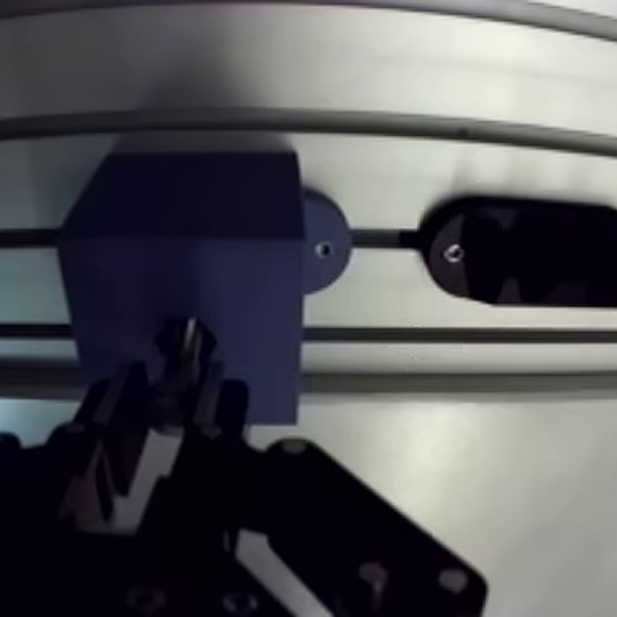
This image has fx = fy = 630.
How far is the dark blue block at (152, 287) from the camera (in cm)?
19.5
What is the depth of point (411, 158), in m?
0.24
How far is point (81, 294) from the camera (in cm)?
18.8
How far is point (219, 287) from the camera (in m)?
0.19
